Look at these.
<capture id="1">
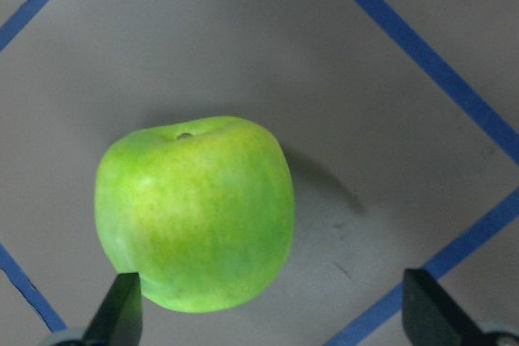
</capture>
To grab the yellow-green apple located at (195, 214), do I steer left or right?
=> left
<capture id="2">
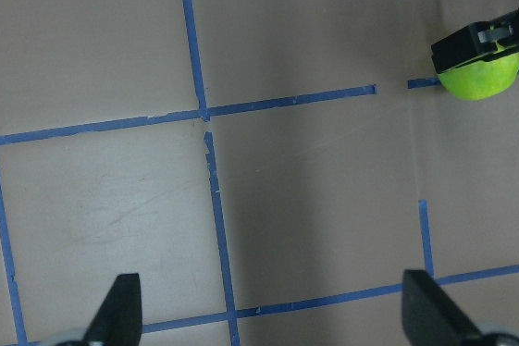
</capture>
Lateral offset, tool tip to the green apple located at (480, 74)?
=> right by 23.0 centimeters
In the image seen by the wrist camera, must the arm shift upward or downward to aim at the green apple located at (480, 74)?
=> up
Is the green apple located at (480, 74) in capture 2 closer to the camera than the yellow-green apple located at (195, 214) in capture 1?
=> no
